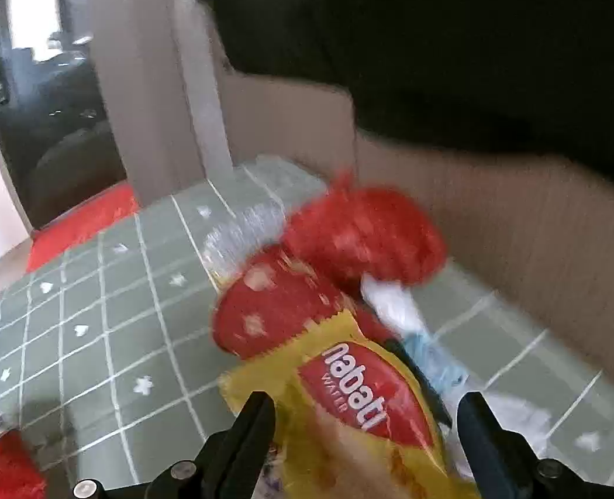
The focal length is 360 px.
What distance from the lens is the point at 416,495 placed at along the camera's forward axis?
8.7 cm

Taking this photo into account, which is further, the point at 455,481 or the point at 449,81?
the point at 449,81

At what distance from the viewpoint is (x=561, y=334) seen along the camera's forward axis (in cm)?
18.5

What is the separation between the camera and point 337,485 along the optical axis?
3.78 inches

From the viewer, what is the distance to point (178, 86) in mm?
661

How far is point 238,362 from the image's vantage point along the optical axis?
0.210 metres

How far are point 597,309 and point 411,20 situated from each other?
215 mm

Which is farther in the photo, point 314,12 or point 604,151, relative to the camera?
point 314,12

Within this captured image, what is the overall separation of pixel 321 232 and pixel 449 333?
10.2 cm

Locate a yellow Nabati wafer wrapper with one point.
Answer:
(368,469)

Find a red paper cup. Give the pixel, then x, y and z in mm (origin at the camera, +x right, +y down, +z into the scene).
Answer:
(262, 311), at (-21, 28, 163)

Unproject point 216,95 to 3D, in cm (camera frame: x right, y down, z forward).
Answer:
(-20.1, -33.3, 70.8)

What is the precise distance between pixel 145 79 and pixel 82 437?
684 mm

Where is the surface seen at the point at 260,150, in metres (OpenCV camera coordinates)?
(-0.081, -0.166, 0.587)

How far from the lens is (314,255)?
0.218m

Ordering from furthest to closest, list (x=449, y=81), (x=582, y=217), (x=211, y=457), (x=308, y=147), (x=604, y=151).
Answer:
(x=308, y=147) → (x=449, y=81) → (x=582, y=217) → (x=604, y=151) → (x=211, y=457)

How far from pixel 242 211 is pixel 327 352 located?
25.9 cm

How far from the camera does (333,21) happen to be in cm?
26.9

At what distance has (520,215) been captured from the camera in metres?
0.193
